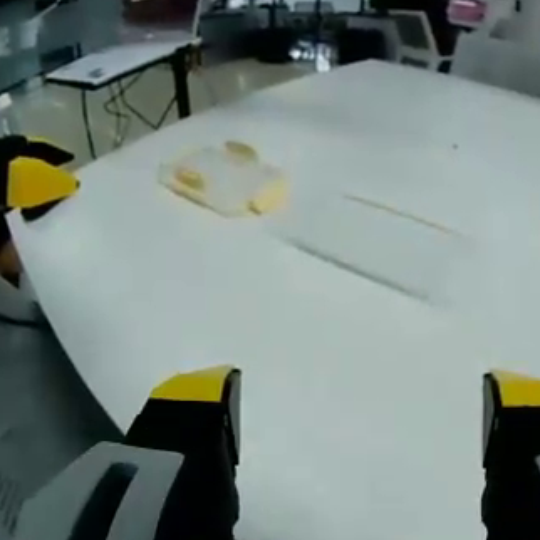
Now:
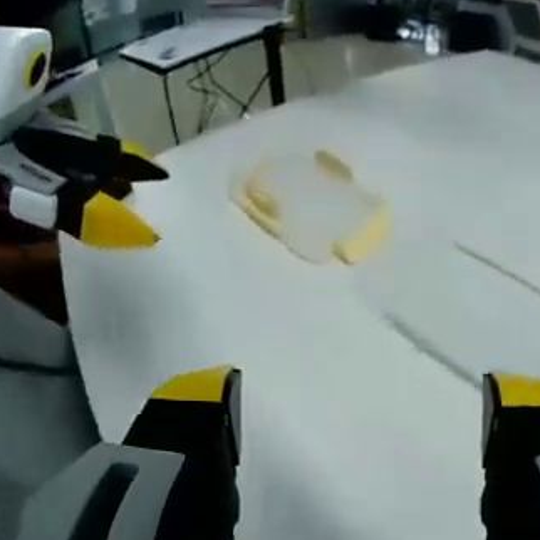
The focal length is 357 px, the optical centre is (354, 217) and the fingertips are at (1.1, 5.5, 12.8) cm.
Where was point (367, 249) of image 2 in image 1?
[274, 202]
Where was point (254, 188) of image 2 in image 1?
[182, 170]
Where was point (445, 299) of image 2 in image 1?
[339, 229]
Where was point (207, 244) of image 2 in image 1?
[144, 215]
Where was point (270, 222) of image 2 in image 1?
[196, 193]
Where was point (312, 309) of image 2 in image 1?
[236, 244]
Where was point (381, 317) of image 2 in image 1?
[288, 244]
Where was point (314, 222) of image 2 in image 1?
[231, 189]
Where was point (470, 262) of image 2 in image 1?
[360, 206]
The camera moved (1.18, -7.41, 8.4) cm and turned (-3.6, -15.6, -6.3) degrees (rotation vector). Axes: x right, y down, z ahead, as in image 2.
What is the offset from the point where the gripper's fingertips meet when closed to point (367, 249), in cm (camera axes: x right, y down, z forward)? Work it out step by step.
Same point in image 1: (274, 202)
Lens distortion: small
Without the rotation = (274, 202) rotated by (3.6, 15.6, 6.3) degrees = (376, 177)
Disparity in y = 177 - 249 = -72 px
Pixels from centre = 177 - 217 = -40 px
Depth = (focal length * move down - pixels from centre * move ahead) / disparity = (357 * (-7.41) - (-40) * 8.4) / (-72) = (-2645.37 - (-336)) / (-72) = -2309.37 / (-72) = 32.1 cm
Right of the camera = (x - centre x) * depth / focal length = (367 - 354) * 32.1 / 357 = 1.2 cm
Down from the camera = (y - centre y) * depth / focal length = (249 - 217) * 32.1 / 357 = 2.9 cm
Offset = (right, down, depth) - fingertips = (1.2, 2.9, 32.1) - (1.1, 5.5, 12.8) = (0.1, -2.6, 19.3) cm
Would closing now pinch that exact spot? no
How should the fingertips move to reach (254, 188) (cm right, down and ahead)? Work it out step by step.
Same point in image 1: (182, 170)
Lens distortion: too large to triangulate
Estimated depth ~ 35.3 cm
Right of the camera ~ -10.2 cm
Down from the camera ~ -3.0 cm
Offset = (right, down, depth) - fingertips = (-10.2, -3.0, 35.3) - (1.1, 5.5, 12.8) = (-11.3, -8.5, 22.5) cm
Would closing now pinch that exact spot? no
